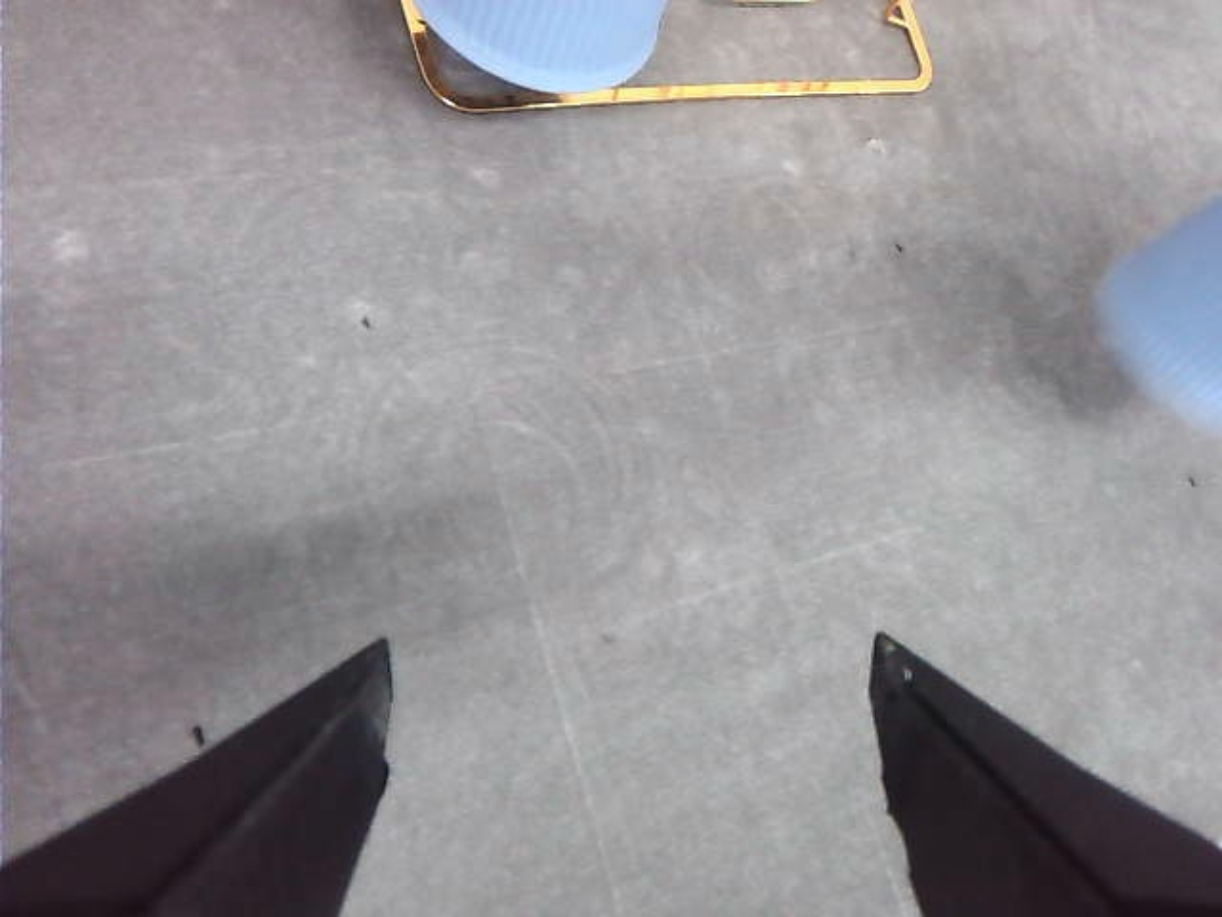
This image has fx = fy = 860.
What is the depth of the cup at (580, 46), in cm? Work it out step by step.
Actual size ≈ 6.3 cm
Edge pixels: (451, 46), (653, 46)
Size in pixels = 653 - 451 = 202 px
Depth = focal length * actual size / size in pixels = 860 * 6.3 / 202 = 26.8 cm
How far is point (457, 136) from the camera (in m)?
0.30
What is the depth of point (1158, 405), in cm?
39.1
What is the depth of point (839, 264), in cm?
34.7
